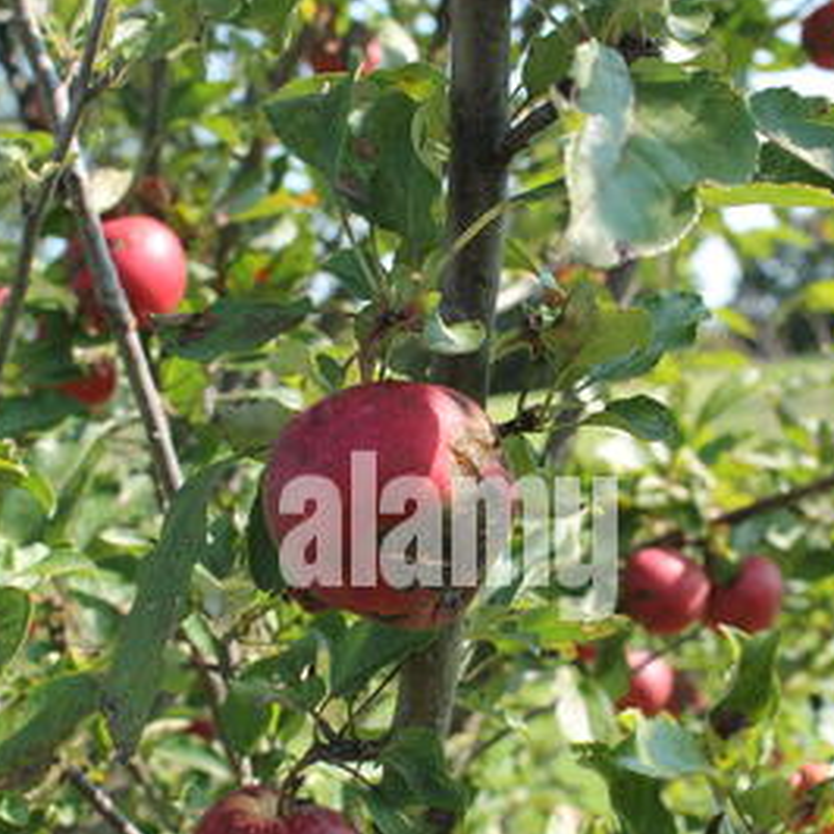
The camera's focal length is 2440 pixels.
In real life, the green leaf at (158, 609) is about 10cm long.
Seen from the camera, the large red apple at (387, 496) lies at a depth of 78cm.
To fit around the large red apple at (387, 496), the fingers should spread 8cm.
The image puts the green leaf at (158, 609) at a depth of 81cm.
